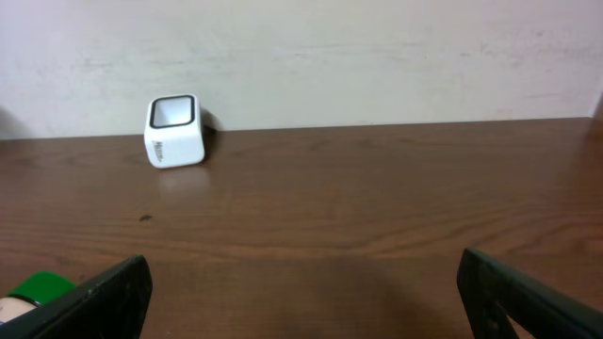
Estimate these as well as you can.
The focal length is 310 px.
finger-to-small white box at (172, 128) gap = 0.43 m
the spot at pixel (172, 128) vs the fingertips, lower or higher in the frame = higher
